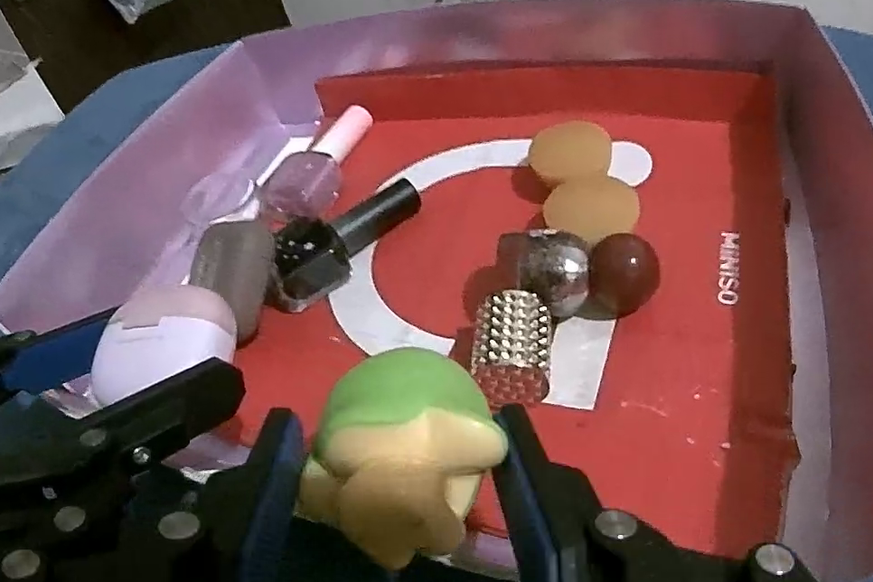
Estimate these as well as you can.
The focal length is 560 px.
Query: What does the green-capped toy seen at 409,437 measure across? Answer in meters. No need to be exact.
Result: 0.03
Query: Is the green-capped toy seen at 409,437 farther from the camera than the dark red ball seen at 620,262, or is it the other way around?
Result: dark red ball
